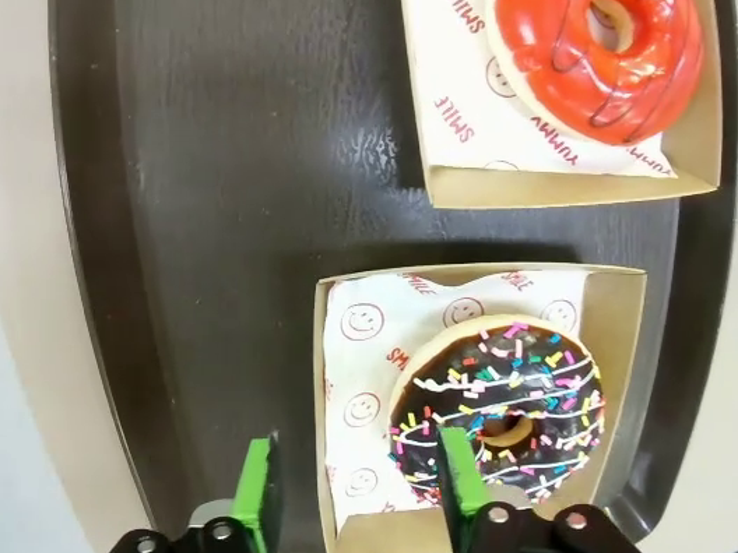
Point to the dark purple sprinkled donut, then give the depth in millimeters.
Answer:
(499, 409), 195 millimeters

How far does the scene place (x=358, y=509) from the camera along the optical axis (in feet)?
0.792

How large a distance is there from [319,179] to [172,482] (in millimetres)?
169

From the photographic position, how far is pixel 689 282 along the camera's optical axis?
21.9 cm

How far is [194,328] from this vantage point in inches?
8.54

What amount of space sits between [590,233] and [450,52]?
4.05 inches

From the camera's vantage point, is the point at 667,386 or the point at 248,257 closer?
the point at 248,257

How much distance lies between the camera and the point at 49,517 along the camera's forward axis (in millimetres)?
249

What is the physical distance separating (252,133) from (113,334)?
0.104 metres

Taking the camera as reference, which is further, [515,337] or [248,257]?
[248,257]

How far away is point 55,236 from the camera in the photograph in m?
0.202

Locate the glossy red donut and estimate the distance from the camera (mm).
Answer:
[597,39], 166 mm

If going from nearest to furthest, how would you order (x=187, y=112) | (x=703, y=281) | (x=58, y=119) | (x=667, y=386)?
1. (x=58, y=119)
2. (x=187, y=112)
3. (x=703, y=281)
4. (x=667, y=386)

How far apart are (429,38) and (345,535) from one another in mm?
233

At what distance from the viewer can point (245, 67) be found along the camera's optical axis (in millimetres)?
187

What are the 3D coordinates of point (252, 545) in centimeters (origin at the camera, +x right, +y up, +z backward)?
(-2.7, -6.3, -10.5)

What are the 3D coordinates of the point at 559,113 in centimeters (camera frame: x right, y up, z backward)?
(6.8, 5.9, -16.7)

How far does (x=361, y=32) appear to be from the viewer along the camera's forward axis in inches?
7.32

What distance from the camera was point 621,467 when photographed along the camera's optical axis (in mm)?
262
